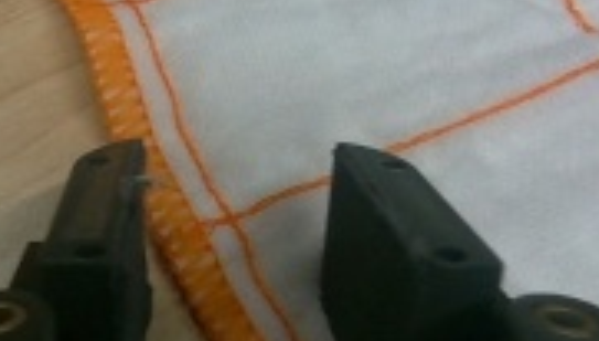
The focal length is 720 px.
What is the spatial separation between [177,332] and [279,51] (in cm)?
5.6

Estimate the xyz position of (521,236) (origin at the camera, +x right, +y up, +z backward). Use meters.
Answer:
(0.035, -0.011, -0.125)

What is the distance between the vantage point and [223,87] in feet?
0.420

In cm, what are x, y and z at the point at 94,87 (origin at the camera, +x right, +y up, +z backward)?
(-3.6, 1.5, -12.3)

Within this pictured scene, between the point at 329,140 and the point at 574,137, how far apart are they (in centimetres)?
4.4

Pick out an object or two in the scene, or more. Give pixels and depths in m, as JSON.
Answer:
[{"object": "white cloth", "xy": [468, 1], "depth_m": 0.149}]

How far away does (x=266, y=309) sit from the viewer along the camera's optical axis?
0.110 metres

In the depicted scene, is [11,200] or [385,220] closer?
[385,220]

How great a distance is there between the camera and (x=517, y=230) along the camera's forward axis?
126 millimetres

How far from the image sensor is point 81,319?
7.0cm

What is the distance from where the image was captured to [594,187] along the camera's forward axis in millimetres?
133

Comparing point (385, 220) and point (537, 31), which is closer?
point (385, 220)

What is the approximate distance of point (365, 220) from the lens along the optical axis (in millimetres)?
85

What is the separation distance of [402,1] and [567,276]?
5.9cm

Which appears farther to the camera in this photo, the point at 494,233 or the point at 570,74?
the point at 570,74

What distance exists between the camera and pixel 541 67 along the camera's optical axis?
14.4cm

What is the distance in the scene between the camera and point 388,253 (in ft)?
0.261
